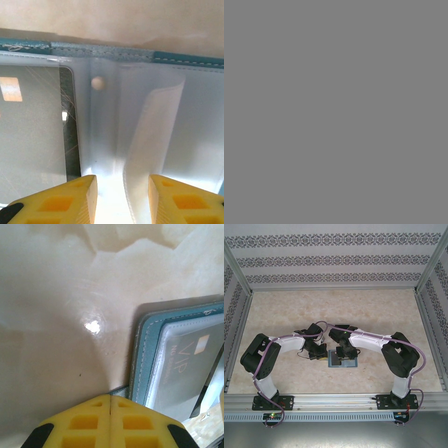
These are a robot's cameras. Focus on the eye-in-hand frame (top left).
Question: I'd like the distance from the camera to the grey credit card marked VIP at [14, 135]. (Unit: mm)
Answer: 98

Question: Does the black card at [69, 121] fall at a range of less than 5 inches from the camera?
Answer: yes

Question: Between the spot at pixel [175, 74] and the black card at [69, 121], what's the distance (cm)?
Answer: 5.5

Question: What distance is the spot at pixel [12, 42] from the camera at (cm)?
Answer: 7.9

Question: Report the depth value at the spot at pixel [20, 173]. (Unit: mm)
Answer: 109

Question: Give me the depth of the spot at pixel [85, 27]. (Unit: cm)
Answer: 7.6

